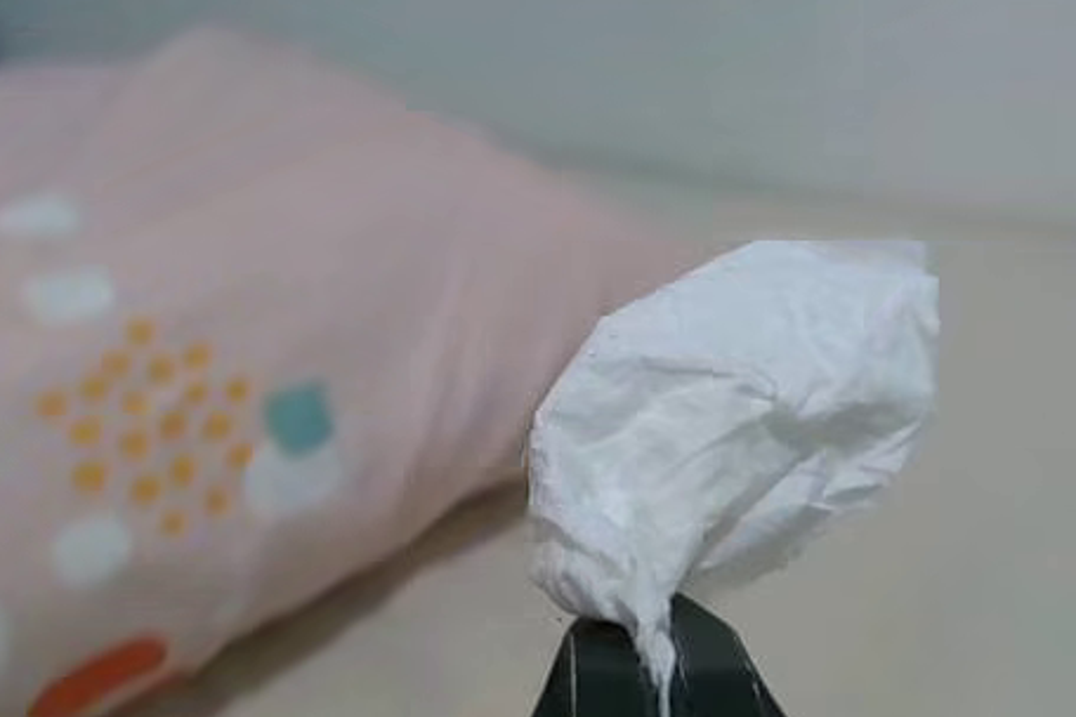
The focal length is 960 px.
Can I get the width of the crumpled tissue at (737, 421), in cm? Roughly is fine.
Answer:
Looks like 4 centimetres.
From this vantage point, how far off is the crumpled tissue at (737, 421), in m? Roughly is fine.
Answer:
It's about 0.11 metres away.
